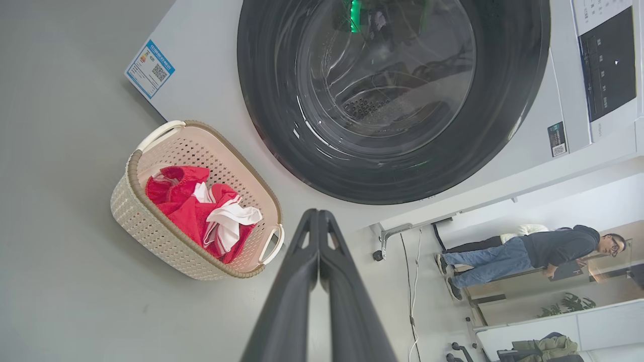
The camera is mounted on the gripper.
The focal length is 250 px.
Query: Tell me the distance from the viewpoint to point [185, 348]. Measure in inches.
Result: Around 16.8 in
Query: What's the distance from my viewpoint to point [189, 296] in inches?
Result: Around 18.5 in
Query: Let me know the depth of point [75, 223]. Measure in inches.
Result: Around 14.3 in
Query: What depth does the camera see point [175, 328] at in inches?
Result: Around 16.8 in
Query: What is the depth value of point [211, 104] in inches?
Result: Around 18.7 in
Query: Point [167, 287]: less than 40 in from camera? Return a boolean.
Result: True
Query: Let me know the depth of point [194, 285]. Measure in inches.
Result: Around 19.1 in
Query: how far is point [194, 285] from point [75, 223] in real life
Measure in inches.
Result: Around 8.9 in
